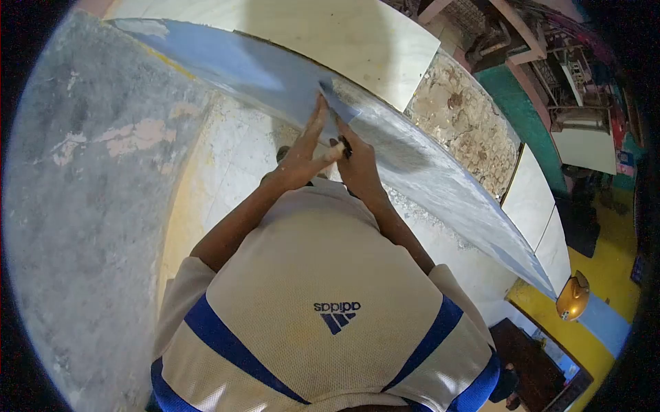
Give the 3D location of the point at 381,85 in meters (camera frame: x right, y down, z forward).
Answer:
(0.080, -0.181, 0.268)

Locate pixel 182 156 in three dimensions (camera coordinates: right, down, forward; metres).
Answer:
(-1.056, -0.373, 1.239)

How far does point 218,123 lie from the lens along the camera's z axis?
1.339m

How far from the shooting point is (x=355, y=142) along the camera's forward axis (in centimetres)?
35.0

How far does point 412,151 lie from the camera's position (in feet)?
1.426

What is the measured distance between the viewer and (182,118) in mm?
990

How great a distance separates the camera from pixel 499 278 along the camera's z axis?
184.2 cm

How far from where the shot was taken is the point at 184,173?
1.378m

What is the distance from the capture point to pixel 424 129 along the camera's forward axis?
0.296 meters

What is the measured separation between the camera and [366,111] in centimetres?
35.1

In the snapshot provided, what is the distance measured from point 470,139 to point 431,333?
0.329m

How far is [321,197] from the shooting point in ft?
1.460

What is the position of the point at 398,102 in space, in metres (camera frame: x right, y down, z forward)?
(0.106, -0.157, 0.275)
